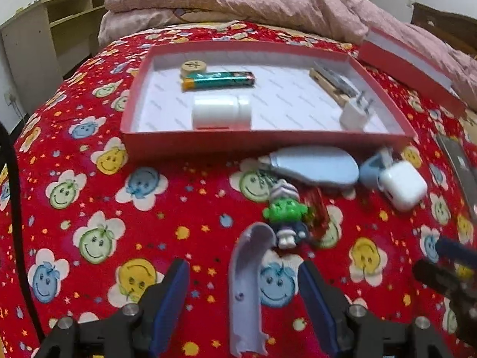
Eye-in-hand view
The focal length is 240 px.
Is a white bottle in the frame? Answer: Yes.
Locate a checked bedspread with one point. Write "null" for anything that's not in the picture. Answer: null
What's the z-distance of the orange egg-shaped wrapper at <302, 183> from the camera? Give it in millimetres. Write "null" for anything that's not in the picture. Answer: null
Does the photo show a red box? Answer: Yes.
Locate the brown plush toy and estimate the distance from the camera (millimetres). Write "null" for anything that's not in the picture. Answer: null
